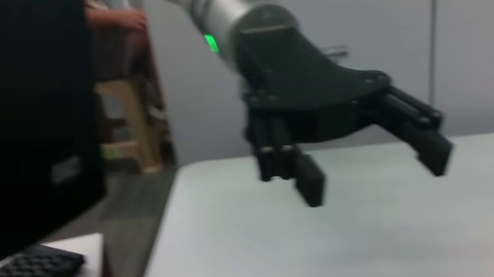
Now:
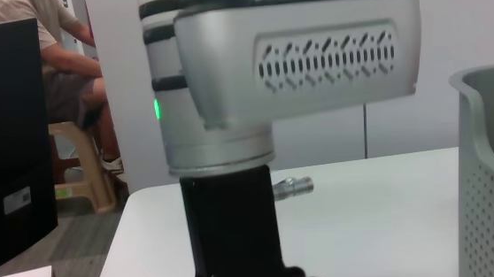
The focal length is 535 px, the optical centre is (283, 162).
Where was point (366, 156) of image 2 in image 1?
hidden
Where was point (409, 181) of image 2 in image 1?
[486, 164]
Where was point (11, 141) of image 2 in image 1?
[60, 108]
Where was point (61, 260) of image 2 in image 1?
[109, 221]
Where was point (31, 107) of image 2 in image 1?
[79, 73]
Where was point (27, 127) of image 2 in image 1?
[75, 94]
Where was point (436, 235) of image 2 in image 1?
out of view
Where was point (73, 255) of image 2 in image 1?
[122, 215]
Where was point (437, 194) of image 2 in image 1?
out of view
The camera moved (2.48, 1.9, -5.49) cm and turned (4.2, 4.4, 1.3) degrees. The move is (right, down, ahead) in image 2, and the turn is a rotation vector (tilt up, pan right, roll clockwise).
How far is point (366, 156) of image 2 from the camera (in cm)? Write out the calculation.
In image 1: hidden, so can't triangulate
Depth by eye ≈ 84.0 cm
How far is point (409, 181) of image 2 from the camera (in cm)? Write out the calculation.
In image 1: (486, 164)
Lens distortion: small
Without the rotation = (486, 164) rotated by (-4.2, -4.4, -1.3) degrees = (441, 199)
Parallax in x = 441 − 409 = 32 px
Pixels from centre = 441 − 283 = 158 px
Depth = (focal length × move right − pixels from centre × move ahead) / parallax = (535 × 2.48 − 158 × (-5.49)) / 32 = (1326.8 − (-867.42)) / 32 = 2194.22 / 32 = 68.6 cm
